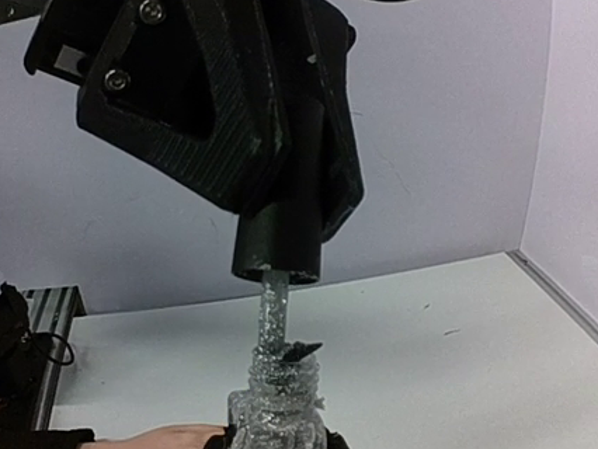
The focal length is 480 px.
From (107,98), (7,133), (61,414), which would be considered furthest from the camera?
(7,133)

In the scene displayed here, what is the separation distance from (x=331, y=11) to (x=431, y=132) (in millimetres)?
562

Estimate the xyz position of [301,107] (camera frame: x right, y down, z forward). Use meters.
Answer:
(0.000, -0.023, 0.093)

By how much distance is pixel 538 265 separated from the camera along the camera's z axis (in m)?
0.755

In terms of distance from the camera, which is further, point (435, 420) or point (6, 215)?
point (6, 215)

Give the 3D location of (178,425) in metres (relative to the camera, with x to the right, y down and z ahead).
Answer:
(-0.122, 0.209, 0.460)

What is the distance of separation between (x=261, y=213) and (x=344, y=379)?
507 mm

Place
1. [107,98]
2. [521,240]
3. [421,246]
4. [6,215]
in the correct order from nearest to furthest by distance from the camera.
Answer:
[107,98] → [6,215] → [421,246] → [521,240]

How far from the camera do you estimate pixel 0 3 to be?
8.17 inches

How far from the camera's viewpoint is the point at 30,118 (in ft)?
1.780

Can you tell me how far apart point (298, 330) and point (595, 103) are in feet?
1.709

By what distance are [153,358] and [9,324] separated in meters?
0.195

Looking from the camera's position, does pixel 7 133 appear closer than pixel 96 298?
Yes

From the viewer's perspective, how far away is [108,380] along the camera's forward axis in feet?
1.785

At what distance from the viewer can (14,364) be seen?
1.533 feet

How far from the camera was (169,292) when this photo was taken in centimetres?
70.3

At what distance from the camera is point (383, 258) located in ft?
2.468

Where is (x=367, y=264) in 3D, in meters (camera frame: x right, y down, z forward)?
(0.106, 0.063, 0.750)

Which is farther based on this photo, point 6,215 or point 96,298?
point 96,298

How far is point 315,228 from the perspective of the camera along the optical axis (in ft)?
0.280

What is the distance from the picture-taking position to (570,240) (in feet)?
2.212

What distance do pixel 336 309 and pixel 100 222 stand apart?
350 millimetres
